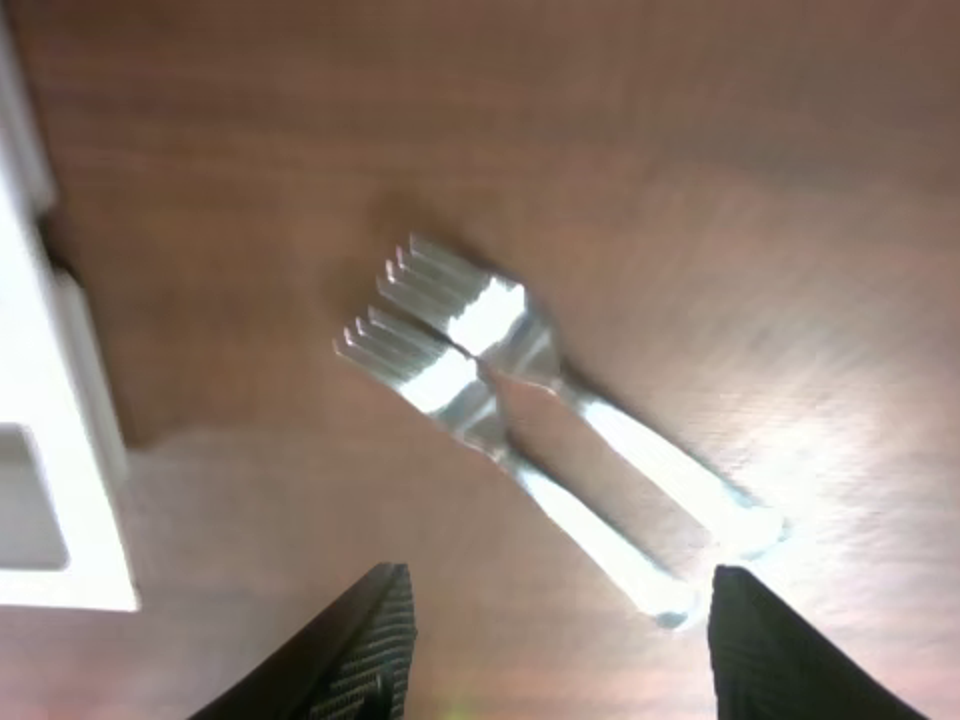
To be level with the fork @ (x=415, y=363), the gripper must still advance 6 in.
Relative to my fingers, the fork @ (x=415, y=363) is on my left.
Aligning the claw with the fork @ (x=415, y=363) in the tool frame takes 2 in left and 1 in down.
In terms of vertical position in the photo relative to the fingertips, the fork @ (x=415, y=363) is further up.
